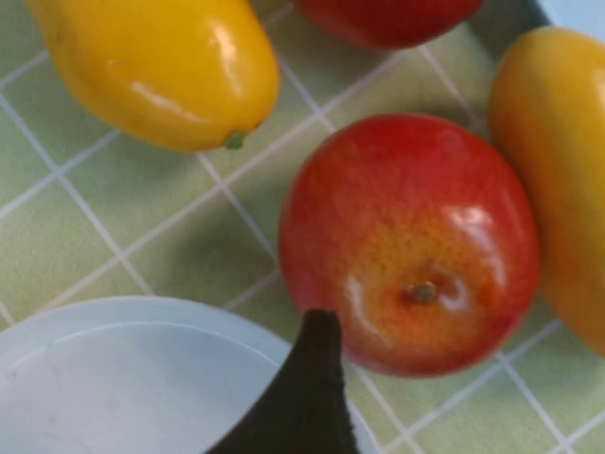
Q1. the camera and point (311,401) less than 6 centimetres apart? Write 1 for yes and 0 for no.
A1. 0

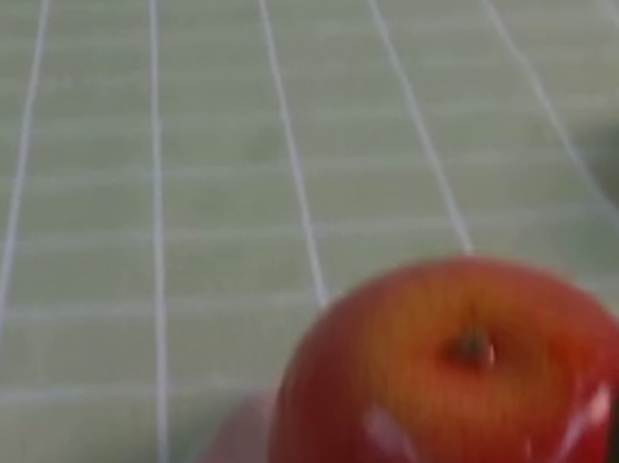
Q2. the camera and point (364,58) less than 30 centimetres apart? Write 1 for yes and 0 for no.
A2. 0

